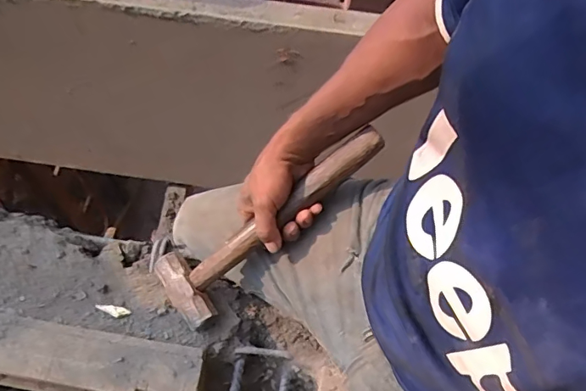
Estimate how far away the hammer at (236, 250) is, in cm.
56.1
